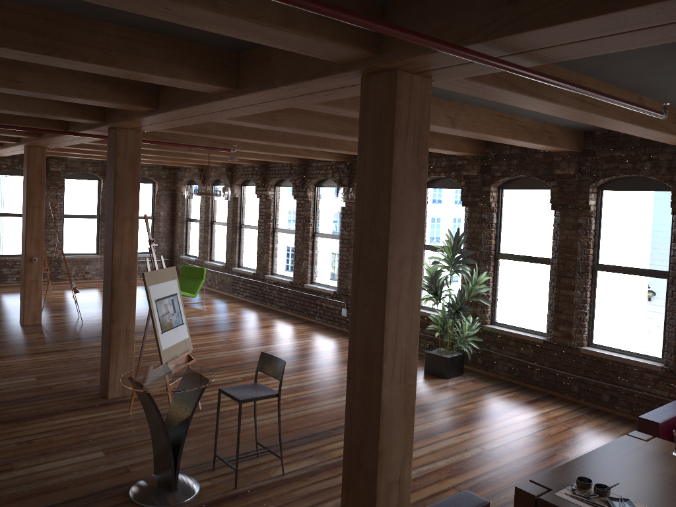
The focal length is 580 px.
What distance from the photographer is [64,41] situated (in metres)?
3.44

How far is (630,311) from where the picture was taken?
7.02 m

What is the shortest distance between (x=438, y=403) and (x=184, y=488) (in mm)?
3457

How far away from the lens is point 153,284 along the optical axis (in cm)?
600

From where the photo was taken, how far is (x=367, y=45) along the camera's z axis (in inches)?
118

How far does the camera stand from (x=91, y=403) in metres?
6.52

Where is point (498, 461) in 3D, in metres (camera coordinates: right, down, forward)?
(1.50, 2.20, 5.50)

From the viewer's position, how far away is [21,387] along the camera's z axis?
273 inches

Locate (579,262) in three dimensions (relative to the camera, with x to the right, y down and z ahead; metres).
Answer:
(3.04, 0.45, 7.36)

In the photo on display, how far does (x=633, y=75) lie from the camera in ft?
14.2

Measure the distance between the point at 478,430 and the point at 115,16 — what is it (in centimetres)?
522

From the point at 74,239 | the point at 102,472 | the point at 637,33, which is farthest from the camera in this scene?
the point at 74,239

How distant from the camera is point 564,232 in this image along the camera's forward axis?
7.50m

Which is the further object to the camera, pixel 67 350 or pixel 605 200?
pixel 67 350

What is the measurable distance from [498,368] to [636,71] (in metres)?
5.10

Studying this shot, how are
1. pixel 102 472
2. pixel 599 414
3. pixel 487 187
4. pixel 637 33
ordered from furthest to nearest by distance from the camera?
pixel 487 187
pixel 599 414
pixel 102 472
pixel 637 33

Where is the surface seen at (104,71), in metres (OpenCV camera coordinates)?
(-1.50, -1.00, 3.76)

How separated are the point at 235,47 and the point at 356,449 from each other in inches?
108

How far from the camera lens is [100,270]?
1554 cm

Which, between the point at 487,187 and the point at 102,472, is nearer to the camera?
the point at 102,472

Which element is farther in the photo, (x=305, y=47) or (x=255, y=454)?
(x=255, y=454)

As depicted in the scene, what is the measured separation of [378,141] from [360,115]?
0.73 ft

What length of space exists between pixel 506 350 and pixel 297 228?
530 cm
